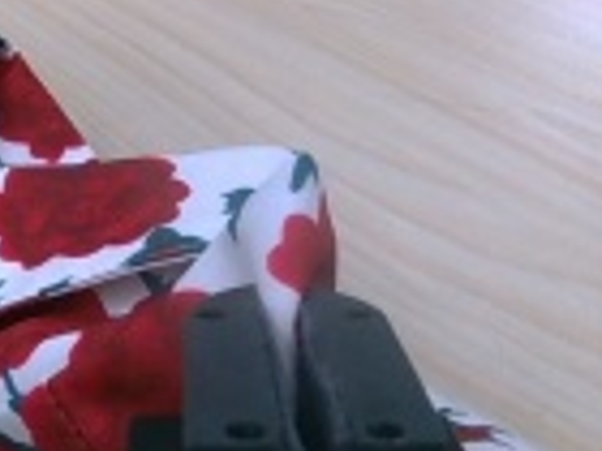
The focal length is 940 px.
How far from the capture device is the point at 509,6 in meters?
0.35

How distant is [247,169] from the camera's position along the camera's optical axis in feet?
0.52

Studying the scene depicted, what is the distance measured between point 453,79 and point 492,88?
13 millimetres

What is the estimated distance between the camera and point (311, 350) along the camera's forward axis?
0.09 metres

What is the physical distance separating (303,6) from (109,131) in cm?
9.8

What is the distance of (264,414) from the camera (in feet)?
0.26

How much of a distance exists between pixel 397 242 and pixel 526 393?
5.8 cm

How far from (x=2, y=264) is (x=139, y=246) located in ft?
0.08

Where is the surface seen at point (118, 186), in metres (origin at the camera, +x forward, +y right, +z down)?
(0.160, -0.032, -0.007)

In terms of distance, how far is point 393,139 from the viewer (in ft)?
0.96

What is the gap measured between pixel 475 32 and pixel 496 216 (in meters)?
0.10

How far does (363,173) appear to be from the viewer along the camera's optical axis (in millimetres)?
281

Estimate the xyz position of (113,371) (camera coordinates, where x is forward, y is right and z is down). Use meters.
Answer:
(0.115, -0.024, 0.018)

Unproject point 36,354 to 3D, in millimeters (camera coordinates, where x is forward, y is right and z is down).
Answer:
(125, -37, 18)

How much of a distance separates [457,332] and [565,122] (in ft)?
0.32

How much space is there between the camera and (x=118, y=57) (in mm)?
328

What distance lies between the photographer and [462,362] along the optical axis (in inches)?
9.01

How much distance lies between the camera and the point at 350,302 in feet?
0.34
